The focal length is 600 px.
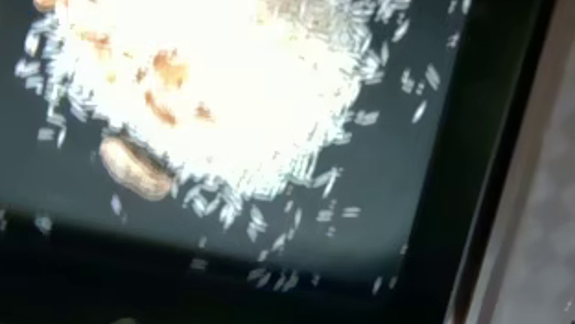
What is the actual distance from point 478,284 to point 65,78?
168 millimetres

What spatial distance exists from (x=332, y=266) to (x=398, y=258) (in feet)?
0.084

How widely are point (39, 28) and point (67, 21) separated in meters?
0.010

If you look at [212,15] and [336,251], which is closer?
[212,15]

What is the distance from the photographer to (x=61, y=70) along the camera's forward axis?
216 millimetres

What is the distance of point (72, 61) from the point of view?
21.5 centimetres

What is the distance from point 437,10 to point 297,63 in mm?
52

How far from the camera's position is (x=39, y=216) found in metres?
0.234

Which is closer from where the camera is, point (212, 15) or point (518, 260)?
point (212, 15)

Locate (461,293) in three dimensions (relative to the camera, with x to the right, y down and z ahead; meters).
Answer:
(0.068, 0.052, 0.230)

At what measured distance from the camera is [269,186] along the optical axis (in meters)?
0.223

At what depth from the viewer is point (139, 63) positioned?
211mm

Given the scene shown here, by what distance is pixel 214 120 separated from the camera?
215 millimetres

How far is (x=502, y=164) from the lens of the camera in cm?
21.3

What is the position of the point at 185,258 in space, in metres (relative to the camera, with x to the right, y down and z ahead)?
(-0.038, 0.036, 0.234)

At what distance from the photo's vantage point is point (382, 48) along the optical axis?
20.5 centimetres

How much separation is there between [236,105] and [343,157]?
42 millimetres

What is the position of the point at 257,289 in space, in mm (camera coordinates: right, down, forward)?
(-11, 49, 234)

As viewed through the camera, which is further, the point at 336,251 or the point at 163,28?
the point at 336,251

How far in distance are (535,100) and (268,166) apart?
0.098m

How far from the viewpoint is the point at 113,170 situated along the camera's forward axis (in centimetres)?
22.5
